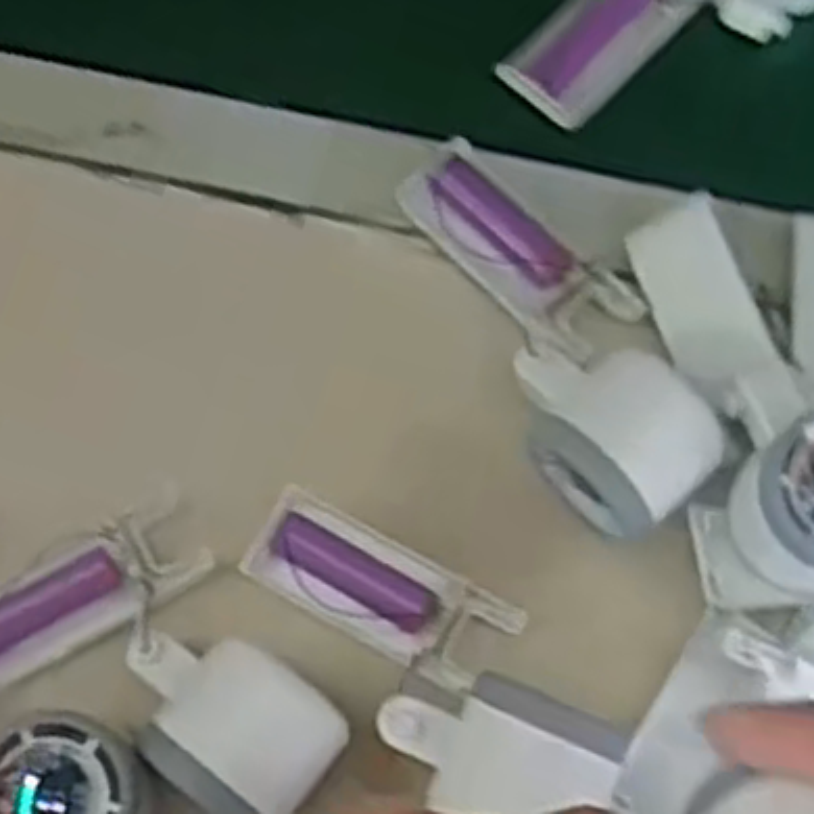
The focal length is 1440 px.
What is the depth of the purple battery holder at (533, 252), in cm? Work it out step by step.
Endpoints: (441, 148), (641, 321)
True span ≈ 10.6 cm
Span in the image = √((641 − 441)² + (321 − 148)²) = 264 px
Depth = focal length × true span ÷ span in the image = 1440 × 10.6 ÷ 264 = 57.8 cm
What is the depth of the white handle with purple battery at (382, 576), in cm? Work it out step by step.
Endpoints: (275, 504), (518, 634)
True span ≈ 10.4 cm
Span in the image = √((518 − 275)² + (634 − 504)²) = 276 px
Depth = focal length × true span ÷ span in the image = 1440 × 10.4 ÷ 276 = 54.3 cm
